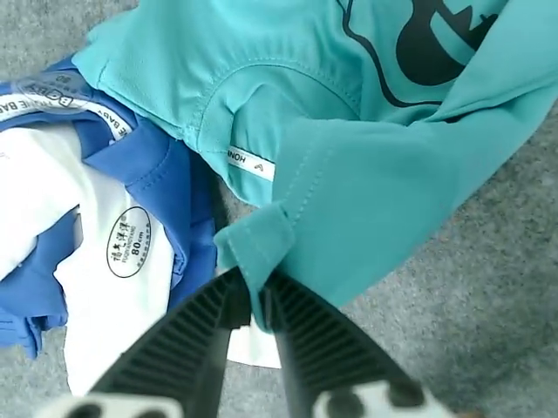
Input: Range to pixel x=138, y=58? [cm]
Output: 17.8 cm
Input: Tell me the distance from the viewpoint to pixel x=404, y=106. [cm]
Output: 20.8 cm
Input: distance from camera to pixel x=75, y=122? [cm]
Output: 18.0 cm
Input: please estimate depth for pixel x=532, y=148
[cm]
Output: 21.2 cm
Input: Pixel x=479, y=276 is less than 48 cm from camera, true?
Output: Yes
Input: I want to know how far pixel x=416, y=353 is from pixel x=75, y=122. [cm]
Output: 22.3 cm
